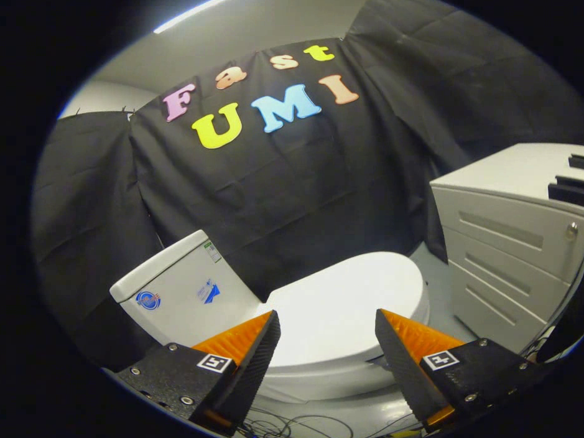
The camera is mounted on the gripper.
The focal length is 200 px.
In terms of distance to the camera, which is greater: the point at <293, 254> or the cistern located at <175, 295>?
point at <293, 254>
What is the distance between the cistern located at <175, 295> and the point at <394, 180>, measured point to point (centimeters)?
111.7
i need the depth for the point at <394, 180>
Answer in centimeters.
100.0
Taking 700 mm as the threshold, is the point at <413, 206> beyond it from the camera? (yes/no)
yes
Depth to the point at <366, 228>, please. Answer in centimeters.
103.8
